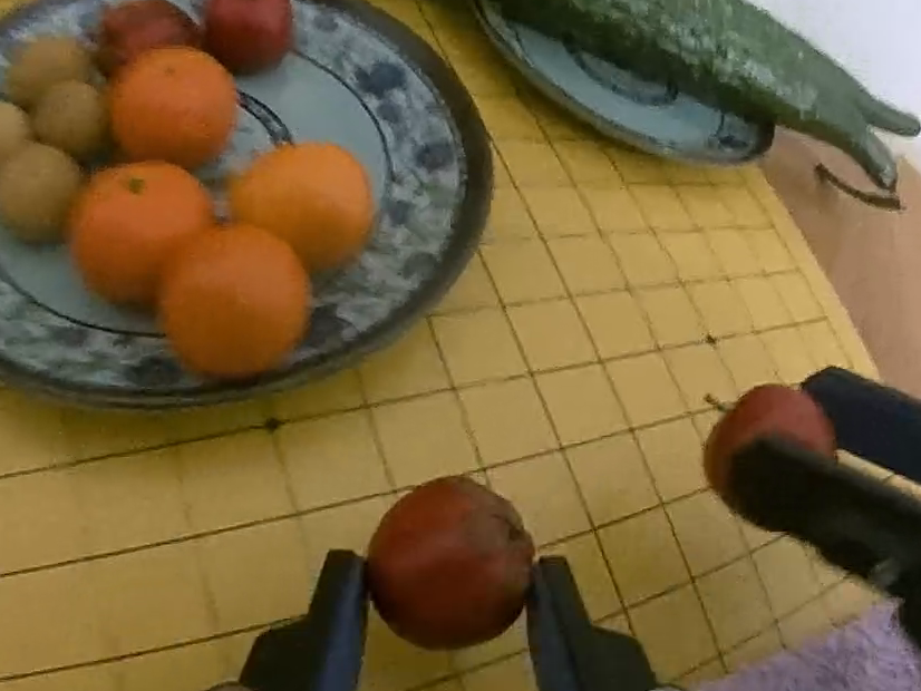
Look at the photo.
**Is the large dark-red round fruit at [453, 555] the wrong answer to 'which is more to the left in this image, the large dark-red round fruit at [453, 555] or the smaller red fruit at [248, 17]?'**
Yes

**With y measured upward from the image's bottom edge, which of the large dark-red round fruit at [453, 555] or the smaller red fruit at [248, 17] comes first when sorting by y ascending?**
The large dark-red round fruit

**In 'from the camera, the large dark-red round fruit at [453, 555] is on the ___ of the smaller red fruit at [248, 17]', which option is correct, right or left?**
Right

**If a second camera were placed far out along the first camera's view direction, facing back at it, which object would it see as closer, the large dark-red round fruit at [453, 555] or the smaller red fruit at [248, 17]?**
The smaller red fruit

